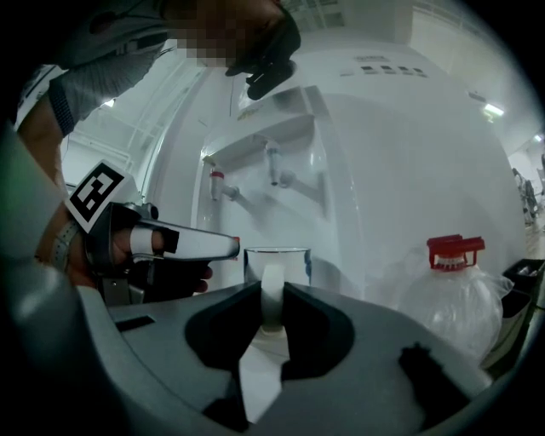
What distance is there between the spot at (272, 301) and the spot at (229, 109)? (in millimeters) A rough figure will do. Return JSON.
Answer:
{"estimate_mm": 1130}
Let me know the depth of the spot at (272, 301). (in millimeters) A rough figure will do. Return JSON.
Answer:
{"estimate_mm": 94}
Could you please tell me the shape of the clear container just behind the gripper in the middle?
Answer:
It is cylindrical, like a drinking glass.
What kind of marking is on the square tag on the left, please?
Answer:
A black-and-white blocky marker pattern
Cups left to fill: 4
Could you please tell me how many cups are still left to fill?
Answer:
There are 4 cups left to fill.
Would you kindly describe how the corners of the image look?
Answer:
The corners are dark, with heavy vignetting from the wide-angle lens.
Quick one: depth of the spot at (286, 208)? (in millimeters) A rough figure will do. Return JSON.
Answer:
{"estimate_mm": 198}
